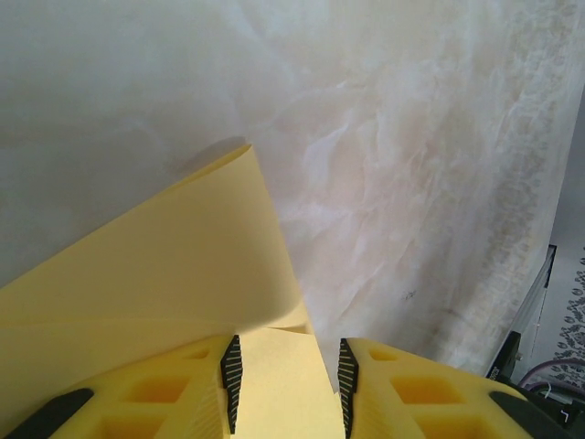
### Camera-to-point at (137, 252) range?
About 70 millimetres from the camera.

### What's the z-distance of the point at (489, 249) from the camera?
It's 271 millimetres away.

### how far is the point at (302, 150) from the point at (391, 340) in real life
It's about 118 millimetres.

